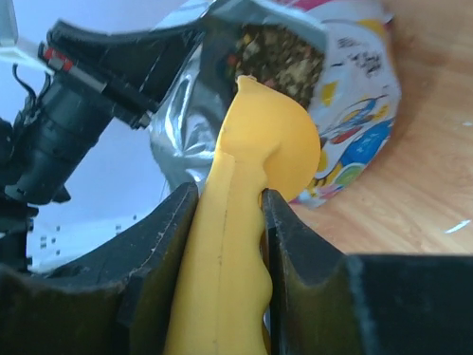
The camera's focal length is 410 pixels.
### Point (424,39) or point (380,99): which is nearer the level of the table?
point (424,39)

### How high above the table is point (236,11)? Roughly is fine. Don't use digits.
twenty-six centimetres

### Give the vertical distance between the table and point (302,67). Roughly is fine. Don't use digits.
twenty centimetres

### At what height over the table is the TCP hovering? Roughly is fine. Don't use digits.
thirty-four centimetres

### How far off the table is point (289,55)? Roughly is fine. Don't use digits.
twenty-two centimetres

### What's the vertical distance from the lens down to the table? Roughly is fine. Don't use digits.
forty-two centimetres

